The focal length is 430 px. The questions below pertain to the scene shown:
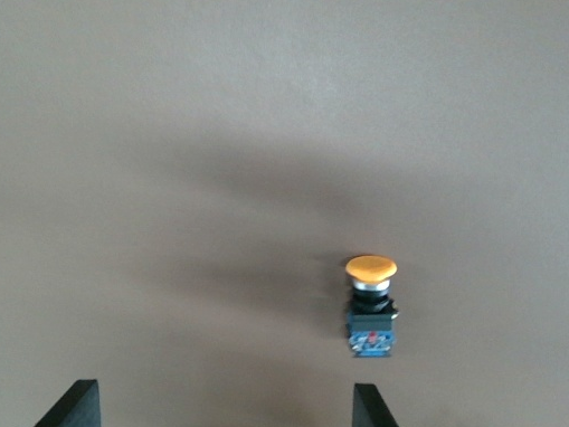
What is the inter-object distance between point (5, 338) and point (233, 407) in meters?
0.23

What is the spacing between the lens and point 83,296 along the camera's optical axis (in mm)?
377

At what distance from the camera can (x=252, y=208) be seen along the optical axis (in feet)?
1.18

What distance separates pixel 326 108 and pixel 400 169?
75mm

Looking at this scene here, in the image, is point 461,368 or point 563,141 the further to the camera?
point 461,368

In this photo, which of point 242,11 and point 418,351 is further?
point 418,351

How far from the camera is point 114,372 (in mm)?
393

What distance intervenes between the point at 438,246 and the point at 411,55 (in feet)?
0.50

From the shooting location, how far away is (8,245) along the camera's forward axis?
36.8 cm

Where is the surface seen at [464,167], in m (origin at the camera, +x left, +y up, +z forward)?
(-0.140, 0.036, 0.349)

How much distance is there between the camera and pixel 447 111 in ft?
1.11

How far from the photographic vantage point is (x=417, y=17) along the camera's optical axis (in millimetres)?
326

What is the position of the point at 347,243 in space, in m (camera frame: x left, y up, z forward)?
(-0.052, -0.025, 0.363)

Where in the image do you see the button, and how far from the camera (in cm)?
(370, 306), 35.6 cm

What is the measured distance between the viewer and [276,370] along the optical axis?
1.278ft

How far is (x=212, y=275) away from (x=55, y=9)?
0.798ft

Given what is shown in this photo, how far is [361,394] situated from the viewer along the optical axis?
0.456ft

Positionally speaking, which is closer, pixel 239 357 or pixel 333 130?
pixel 333 130
